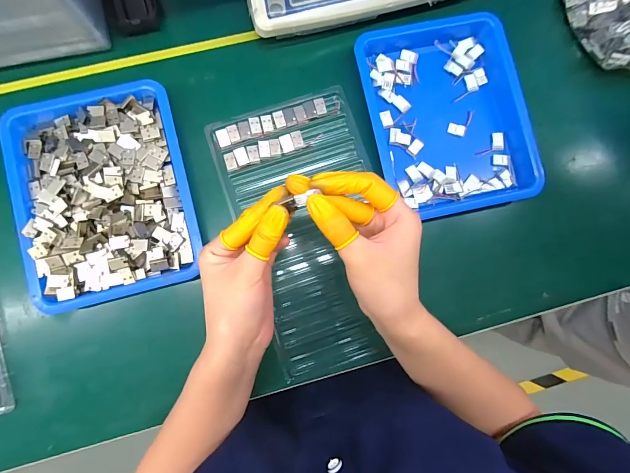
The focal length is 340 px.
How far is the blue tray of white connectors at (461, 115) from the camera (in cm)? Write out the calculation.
Edges: (426, 20), (473, 210)
True size: about 22.0 cm
Apparent size = sqrt((473 - 426)^2 + (210 - 20)^2) = 196 px
Depth = focal length * true size / apparent size = 340 * 22.0 / 196 = 38.2 cm
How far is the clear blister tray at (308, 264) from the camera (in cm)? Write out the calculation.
Edges: (276, 104), (357, 366)
True size: about 30.3 cm
Apparent size = sqrt((357 - 276)^2 + (366 - 104)^2) = 274 px
Depth = focal length * true size / apparent size = 340 * 30.3 / 274 = 37.6 cm
